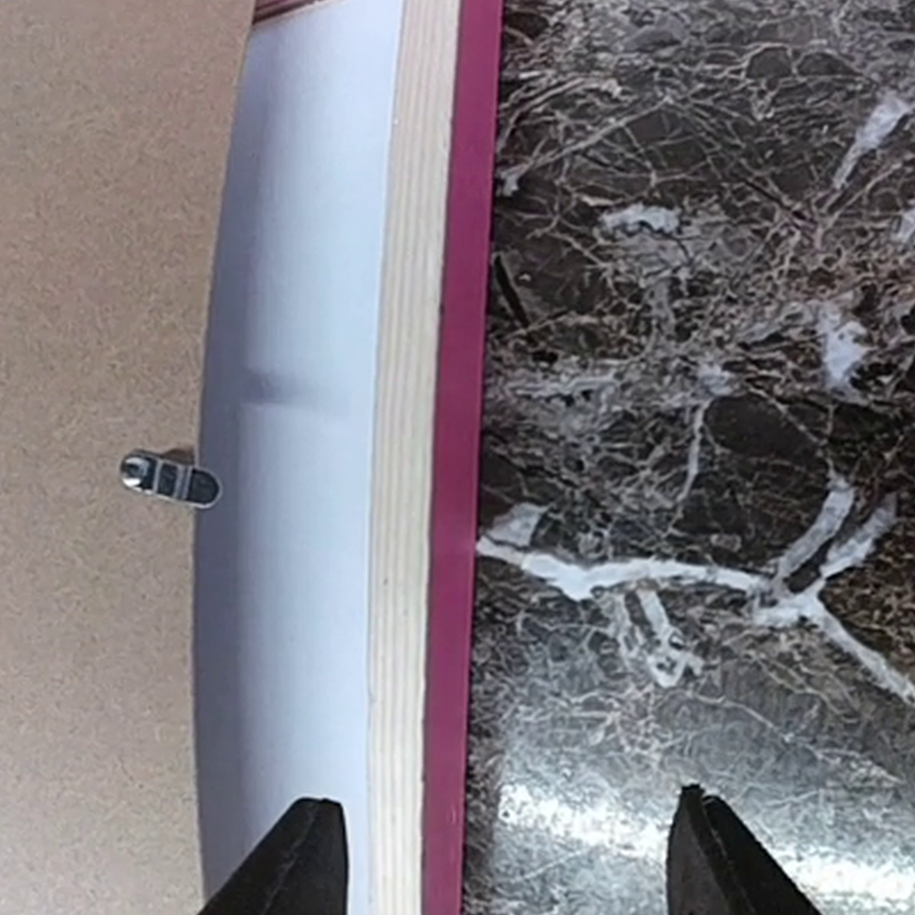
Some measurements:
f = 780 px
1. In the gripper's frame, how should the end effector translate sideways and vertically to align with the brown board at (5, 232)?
left: 0.115 m, up: 0.065 m
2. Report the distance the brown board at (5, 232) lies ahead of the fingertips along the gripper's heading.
about 0.093 m
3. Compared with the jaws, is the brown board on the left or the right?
left
